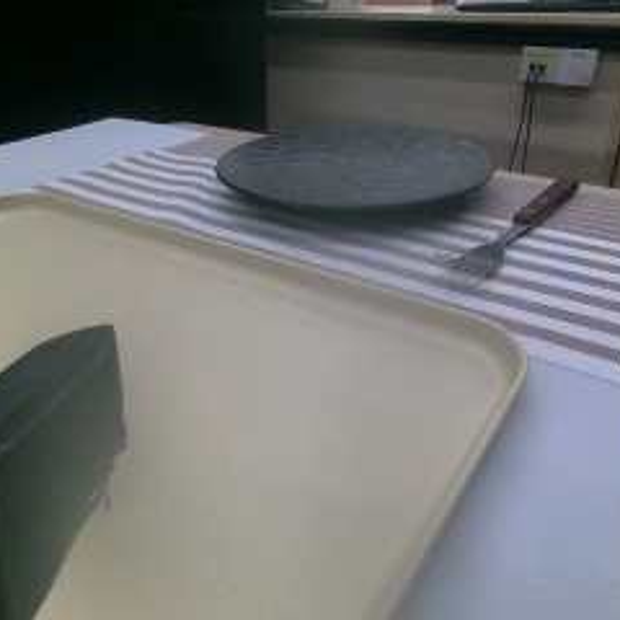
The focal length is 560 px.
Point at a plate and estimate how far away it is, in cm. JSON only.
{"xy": [357, 164], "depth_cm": 46.3}
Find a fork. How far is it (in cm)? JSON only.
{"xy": [505, 236], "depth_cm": 34.6}
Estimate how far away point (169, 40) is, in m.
1.13
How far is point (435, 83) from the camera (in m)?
1.49
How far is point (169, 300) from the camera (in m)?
0.28
